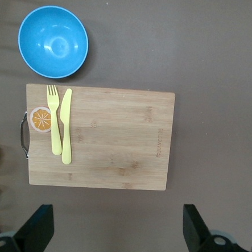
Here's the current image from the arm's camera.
<question>how to center the jaws on the cutting board @ (113,138)? left or right, up or down, how much
A rough figure will do.</question>
<answer>The move is 0.03 meters left and 0.00 meters up.</answer>
<question>how far till the fingertips are even with the cutting board @ (113,138)
A rough figure will do.</question>
<answer>Still 0.35 meters.</answer>
<question>Is the yellow fork @ (54,120) beyond where the jaws end up after a 0.2 meters advance along their pointing direction? Return a boolean.</question>
<answer>True</answer>
<question>Is it an upward or downward move in the gripper's image to point at the yellow fork @ (54,120)?</question>
<answer>Up.</answer>
<question>How far is the yellow fork @ (54,120) laterally from where the fingertips are? A rough figure will do.</question>
<answer>Roughly 0.16 meters left for the yellow fork @ (54,120).</answer>
